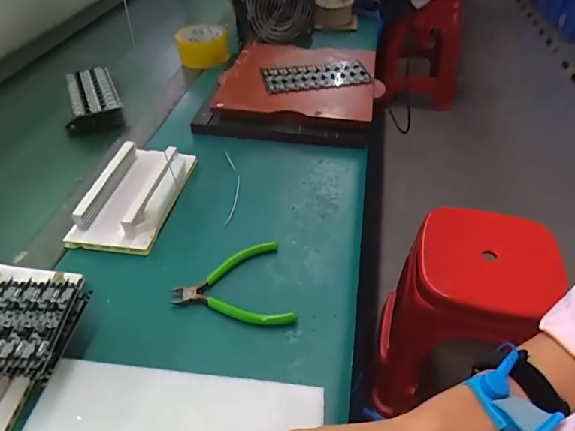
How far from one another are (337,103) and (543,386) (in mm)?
436

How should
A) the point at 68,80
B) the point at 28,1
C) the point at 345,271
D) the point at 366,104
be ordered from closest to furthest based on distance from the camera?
the point at 345,271, the point at 366,104, the point at 68,80, the point at 28,1

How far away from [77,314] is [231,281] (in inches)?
5.40

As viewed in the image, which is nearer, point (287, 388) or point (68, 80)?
point (287, 388)

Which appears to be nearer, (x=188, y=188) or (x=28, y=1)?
(x=188, y=188)

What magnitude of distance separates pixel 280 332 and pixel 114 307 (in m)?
0.159

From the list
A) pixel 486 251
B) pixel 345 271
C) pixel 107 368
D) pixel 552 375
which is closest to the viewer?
pixel 552 375

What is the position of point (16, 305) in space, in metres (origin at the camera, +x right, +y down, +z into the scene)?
(-0.216, 0.071, 0.337)

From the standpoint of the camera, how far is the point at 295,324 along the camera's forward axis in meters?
0.390

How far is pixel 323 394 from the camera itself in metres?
0.336

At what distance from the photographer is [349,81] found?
0.677m

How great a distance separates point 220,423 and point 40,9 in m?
1.250

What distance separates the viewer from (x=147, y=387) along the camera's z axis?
0.338 meters

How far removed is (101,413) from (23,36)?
1.209 m

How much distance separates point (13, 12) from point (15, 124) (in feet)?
2.296

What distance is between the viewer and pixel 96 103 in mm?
645

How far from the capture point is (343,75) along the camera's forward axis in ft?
2.231

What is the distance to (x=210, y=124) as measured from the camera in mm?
612

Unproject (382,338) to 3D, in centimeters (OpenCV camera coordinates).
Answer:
(23.1, 29.7, 103.3)

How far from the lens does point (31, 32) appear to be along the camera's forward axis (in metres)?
1.167

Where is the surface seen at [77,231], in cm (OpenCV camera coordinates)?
(-22.7, 1.7, 45.7)

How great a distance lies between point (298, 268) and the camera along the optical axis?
439 millimetres

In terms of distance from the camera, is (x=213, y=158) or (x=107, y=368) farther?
(x=213, y=158)
